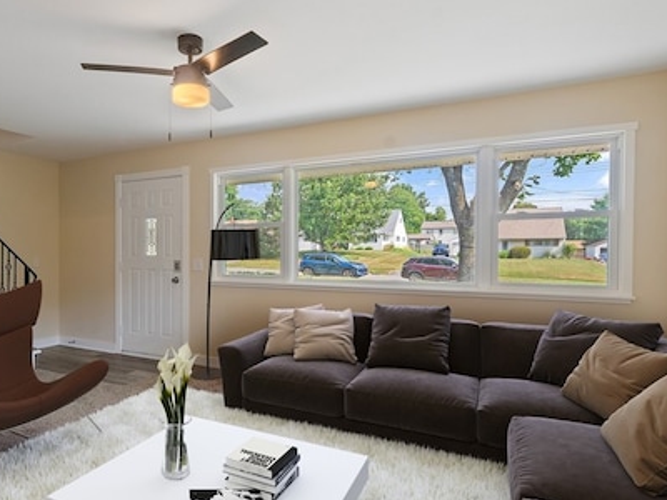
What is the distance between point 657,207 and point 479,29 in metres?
1.84

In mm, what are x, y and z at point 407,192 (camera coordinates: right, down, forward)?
(617, -512, 3946)

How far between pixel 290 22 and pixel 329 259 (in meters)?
2.33

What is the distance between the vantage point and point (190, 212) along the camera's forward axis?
4.46 meters

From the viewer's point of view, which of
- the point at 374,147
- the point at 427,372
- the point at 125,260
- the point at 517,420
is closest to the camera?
the point at 517,420

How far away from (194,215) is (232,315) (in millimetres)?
1151

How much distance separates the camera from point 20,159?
4.66 m

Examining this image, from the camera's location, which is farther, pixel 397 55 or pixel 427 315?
pixel 427 315

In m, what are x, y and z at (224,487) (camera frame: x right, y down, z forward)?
(-0.46, 0.97, 1.72)

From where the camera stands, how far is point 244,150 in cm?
428

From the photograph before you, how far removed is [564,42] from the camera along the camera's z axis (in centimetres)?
269

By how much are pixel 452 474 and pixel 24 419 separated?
238 centimetres

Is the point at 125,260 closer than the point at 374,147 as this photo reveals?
No

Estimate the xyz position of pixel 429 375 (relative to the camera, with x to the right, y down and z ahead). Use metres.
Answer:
(0.61, 0.84, 3.03)

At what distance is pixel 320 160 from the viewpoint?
4.06 meters

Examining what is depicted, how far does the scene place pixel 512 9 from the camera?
89.4 inches

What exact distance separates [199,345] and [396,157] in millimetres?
2779

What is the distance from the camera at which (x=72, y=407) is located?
3.06m

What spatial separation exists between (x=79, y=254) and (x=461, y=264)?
4.47 metres

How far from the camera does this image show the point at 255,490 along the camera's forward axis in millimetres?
1689

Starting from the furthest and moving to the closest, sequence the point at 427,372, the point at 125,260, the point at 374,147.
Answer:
the point at 125,260, the point at 374,147, the point at 427,372

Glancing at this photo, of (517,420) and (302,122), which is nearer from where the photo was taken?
(517,420)

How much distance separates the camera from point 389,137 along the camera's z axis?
3.86m
